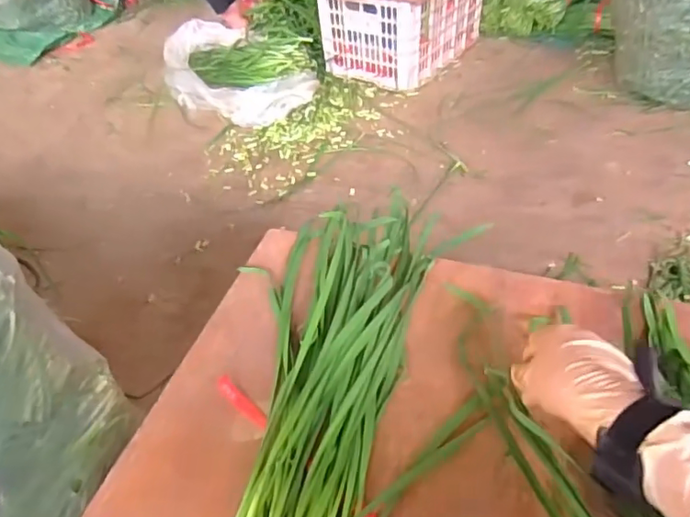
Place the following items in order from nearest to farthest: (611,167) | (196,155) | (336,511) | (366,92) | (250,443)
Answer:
(336,511)
(250,443)
(611,167)
(196,155)
(366,92)

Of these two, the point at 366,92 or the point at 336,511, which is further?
the point at 366,92

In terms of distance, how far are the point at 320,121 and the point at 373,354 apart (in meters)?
1.181

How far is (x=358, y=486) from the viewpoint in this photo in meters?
0.458

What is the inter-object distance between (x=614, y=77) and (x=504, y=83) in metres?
0.309

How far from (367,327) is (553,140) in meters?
1.114

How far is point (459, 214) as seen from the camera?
1.323m

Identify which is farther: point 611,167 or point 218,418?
point 611,167

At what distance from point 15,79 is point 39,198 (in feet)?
3.011

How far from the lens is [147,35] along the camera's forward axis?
7.356ft

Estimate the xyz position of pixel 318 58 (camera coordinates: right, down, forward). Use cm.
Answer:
(-9.2, -67.3, 186.0)

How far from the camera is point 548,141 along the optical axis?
1.485 m

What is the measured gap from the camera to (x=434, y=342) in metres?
0.563

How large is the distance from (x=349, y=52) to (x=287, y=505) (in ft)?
5.143

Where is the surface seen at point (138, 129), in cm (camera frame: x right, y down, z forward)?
(-64.6, -40.4, 168.7)

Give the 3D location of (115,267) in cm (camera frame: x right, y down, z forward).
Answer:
(-52.3, 2.1, 122.1)

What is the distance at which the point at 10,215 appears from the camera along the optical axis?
4.243 feet

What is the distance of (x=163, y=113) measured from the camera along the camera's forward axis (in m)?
1.736

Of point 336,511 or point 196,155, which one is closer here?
point 336,511

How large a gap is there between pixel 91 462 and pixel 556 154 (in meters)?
1.268

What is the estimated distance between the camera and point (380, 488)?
46.0 centimetres

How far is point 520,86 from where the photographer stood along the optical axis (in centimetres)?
171.5

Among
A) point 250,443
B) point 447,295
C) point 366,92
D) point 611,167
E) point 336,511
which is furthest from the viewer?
point 366,92
